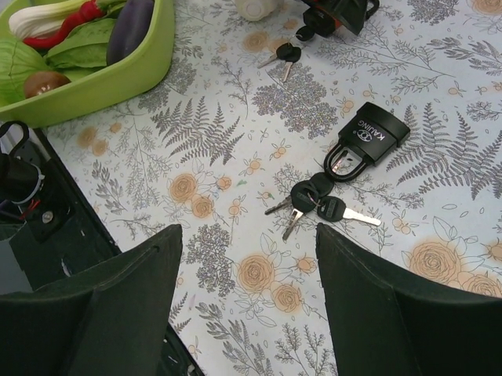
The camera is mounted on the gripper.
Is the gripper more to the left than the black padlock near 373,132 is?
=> Yes
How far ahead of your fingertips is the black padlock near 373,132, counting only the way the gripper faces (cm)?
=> 16.7 cm from the fingertips.
